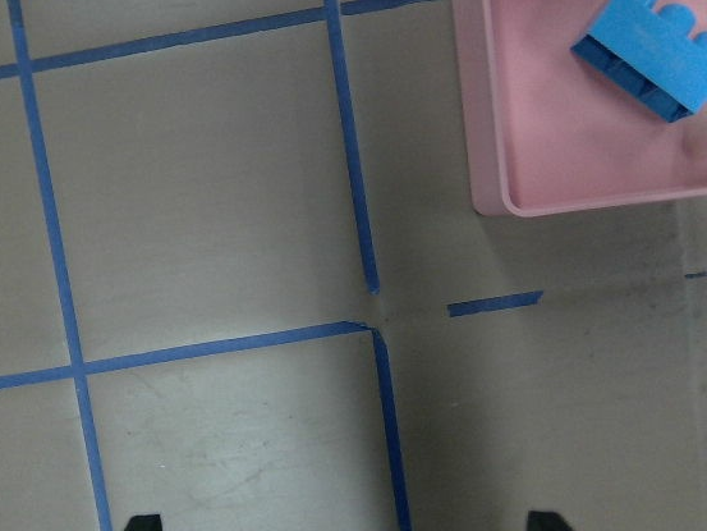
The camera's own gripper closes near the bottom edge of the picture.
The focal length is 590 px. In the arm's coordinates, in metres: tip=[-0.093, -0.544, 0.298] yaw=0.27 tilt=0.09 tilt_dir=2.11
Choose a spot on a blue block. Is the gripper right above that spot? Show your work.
Blue block: pixel (639, 46)
Spot straight below the gripper: (329, 369)
Error right in the picture ≈ 0.218 m
Error up in the picture ≈ 0.225 m
Picture right, in the arm's axes = (cos(yaw), sin(yaw)) = (cos(0.27), sin(0.27)) = (0.964, 0.267)
Picture up, in the arm's axes = (-sin(yaw), cos(yaw)) = (-0.267, 0.964)
Move = error right · picture right + error up · picture up = 0.218 · (0.964, 0.267) + 0.225 · (-0.267, 0.964) = (0.150, 0.275) m
Target = tip + move = (-0.093, -0.544) + (0.150, 0.275) = (0.057, -0.269) m
Distance to move = √(0.150² + 0.275²) = 0.313 m
Lined up (within 0.02 m)? 0.313 ≥ 0.02, so no
